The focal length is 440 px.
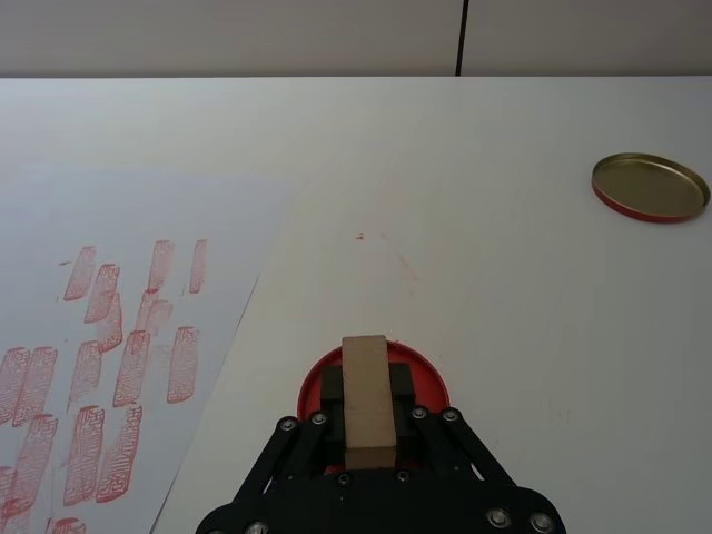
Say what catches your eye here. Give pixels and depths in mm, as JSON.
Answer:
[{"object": "gold round lid", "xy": [651, 185], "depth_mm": 288}, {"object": "sheet", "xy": [68, 213], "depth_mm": 295}, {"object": "light wooden stamp", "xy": [367, 394], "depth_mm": 156}]

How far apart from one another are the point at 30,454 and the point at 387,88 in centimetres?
35.8

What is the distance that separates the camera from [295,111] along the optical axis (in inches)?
14.57

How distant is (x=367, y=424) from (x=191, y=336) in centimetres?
11.9

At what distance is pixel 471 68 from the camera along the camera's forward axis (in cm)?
40.2

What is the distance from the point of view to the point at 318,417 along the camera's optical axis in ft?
0.486

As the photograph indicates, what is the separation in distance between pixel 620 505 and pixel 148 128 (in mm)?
396

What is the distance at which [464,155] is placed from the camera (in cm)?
32.4

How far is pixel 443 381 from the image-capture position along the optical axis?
0.206m

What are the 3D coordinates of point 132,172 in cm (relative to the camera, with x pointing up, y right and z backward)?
(7.0, -16.4, -32.3)

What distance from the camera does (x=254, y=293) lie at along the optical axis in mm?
245

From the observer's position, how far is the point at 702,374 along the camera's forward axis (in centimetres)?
20.3

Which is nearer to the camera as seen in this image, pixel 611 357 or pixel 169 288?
pixel 611 357

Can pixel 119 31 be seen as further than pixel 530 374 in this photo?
Yes

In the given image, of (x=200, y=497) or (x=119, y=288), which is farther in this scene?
(x=119, y=288)

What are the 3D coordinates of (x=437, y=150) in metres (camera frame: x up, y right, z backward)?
(0.087, 0.063, -0.328)

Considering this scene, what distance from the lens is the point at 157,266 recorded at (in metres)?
0.260

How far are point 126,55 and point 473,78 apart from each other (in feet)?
1.082
